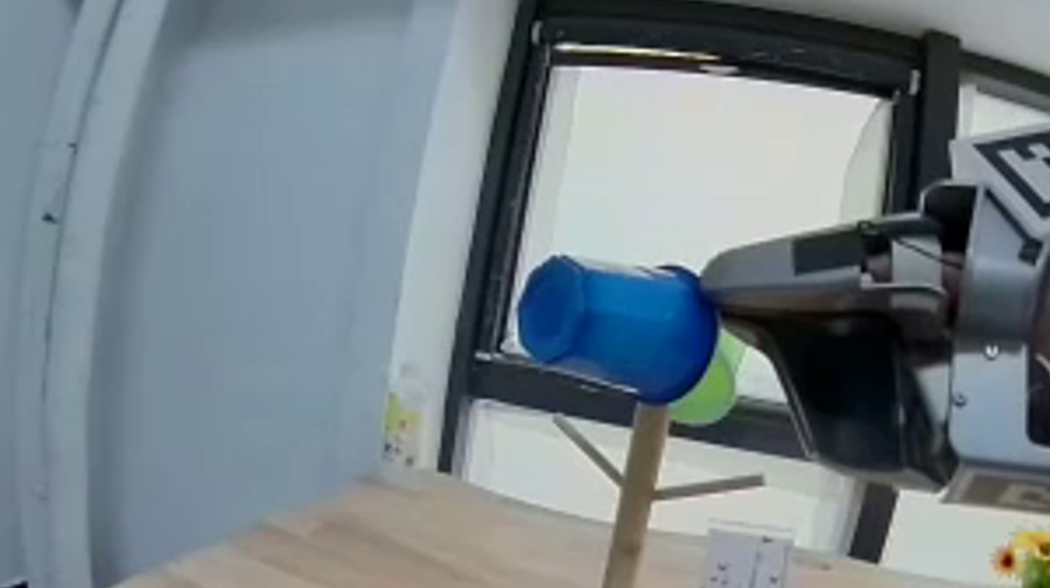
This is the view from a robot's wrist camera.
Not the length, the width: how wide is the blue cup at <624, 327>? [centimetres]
5.2

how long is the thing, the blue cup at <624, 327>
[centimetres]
9.4

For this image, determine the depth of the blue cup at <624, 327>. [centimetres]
22.9

